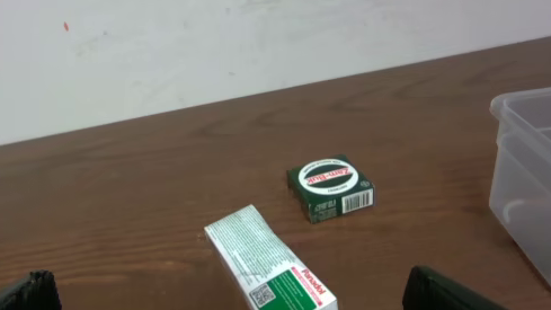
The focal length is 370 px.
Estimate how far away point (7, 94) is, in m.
0.59
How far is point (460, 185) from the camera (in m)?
0.34
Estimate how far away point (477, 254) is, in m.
0.28
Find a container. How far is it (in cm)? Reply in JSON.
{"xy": [536, 178], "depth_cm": 24.0}
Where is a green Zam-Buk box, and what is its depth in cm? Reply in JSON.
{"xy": [334, 189], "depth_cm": 33.5}
